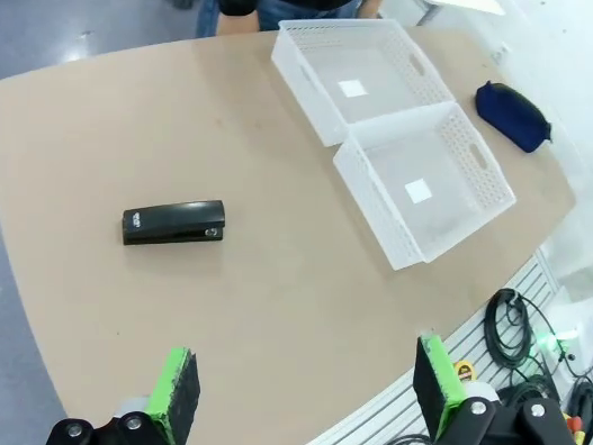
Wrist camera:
what is distance of the stapler at column 173, row 224 to the camera
(Unit: metres) -> It's roughly 0.428 m from the lens.
how far is the stapler at column 173, row 224 from the point at column 482, row 246 in real life
(Unit: metres) -> ~0.544 m
I'd like to know the distance between the point at column 497, row 199 and the point at column 138, row 17. (Unit: metres) -> 1.797 m or so.
dist the point at column 176, row 323 to the point at column 395, row 84 (metres)? -> 0.602 m
Camera distance of the point at column 497, row 199 (metres)? -> Its depth is about 0.685 m.
between the point at column 395, row 84 and the point at column 176, row 323 which is further from camera -> The point at column 395, row 84 is deeper.
Could you check which is nearer to the camera, the point at column 573, row 247 or the point at column 200, row 198? -> It's the point at column 200, row 198.
